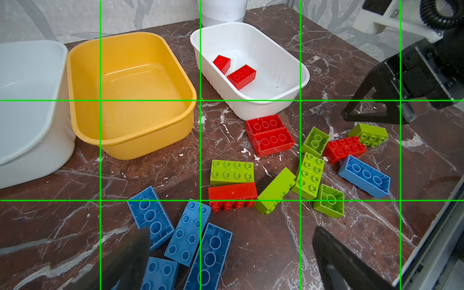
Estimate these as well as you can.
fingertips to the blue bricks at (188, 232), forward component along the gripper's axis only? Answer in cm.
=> Estimated 7.0 cm.
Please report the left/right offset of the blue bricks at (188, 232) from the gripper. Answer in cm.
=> That's 5.0 cm to the left.
